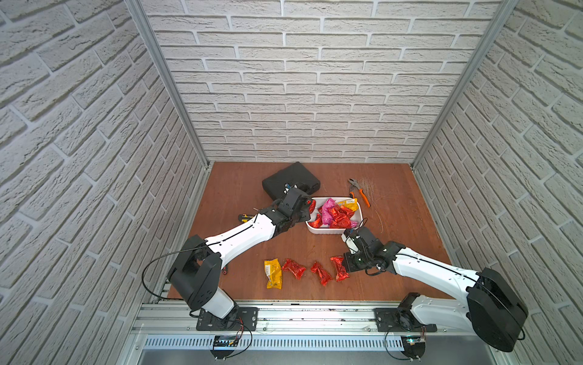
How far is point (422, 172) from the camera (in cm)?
122.0
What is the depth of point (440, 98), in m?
0.973
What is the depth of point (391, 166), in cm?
123.8
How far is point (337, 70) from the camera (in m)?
0.878
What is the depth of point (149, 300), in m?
0.824
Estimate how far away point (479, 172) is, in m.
0.820
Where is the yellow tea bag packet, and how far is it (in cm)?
(273, 269), 81.2 cm
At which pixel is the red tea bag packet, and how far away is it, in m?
(297, 270), 0.827 m
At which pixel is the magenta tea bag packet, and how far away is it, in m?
(329, 203), 0.981 m
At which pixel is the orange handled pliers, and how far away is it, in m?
(354, 183), 1.136 m
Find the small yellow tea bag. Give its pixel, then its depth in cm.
(351, 203), 97.0 cm
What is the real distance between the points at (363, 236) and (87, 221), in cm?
75.0
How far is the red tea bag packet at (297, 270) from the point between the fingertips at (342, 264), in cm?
17.6
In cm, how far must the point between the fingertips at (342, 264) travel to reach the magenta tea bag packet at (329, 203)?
26.3
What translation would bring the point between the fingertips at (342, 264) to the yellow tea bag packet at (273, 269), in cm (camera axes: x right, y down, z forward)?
-26.3, 0.4, -3.8
